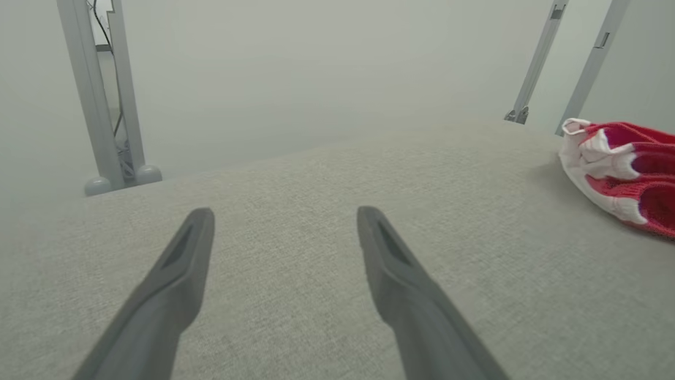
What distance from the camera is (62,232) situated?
215 millimetres

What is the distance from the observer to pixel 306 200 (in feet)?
0.910

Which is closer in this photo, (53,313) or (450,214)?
(53,313)

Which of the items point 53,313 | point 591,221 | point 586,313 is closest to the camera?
point 53,313

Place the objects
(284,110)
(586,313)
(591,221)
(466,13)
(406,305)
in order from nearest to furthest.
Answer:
(406,305) < (586,313) < (591,221) < (284,110) < (466,13)

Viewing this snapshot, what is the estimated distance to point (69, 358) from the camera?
13.8 cm

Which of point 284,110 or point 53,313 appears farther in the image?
point 284,110

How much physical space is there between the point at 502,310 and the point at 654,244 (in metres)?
0.171

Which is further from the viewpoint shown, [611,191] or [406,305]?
[611,191]

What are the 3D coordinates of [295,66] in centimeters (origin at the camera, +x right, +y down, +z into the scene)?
(-7.2, -21.3, 61.9)

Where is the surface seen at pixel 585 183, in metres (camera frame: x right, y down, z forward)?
(0.216, -0.006, 0.336)

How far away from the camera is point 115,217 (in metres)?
0.236

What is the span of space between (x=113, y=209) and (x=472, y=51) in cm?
87.3

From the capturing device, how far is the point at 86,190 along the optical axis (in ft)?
1.613

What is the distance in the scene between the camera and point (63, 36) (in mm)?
395

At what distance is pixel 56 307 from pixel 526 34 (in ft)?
3.727

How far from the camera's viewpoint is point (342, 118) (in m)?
0.743

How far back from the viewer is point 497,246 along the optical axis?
0.251 metres

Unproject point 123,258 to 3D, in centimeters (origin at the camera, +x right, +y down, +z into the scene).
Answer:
(-12.6, 4.1, 19.7)

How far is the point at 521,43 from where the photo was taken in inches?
38.95

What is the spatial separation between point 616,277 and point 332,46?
54.2 cm

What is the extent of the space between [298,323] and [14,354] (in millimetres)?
127

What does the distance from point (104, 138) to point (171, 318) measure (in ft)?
1.727
